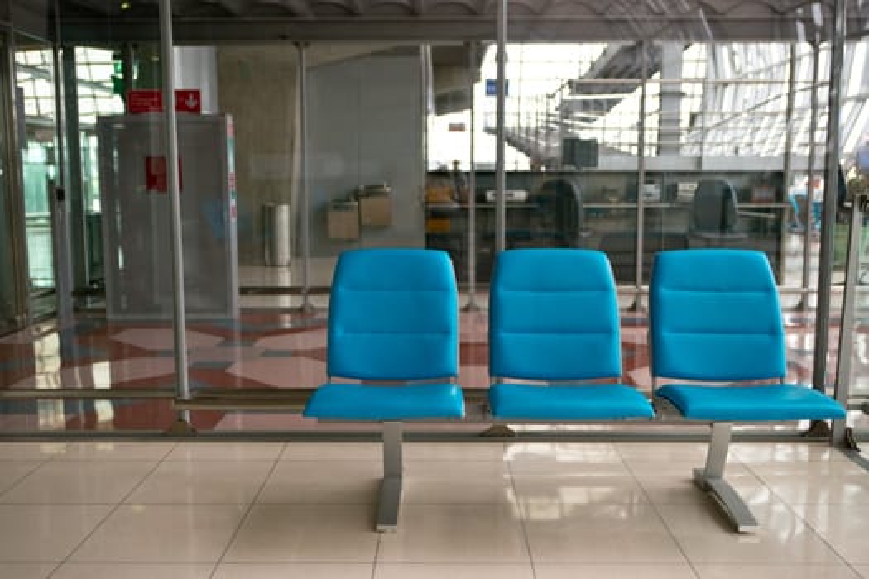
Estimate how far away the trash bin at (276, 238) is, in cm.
457.4
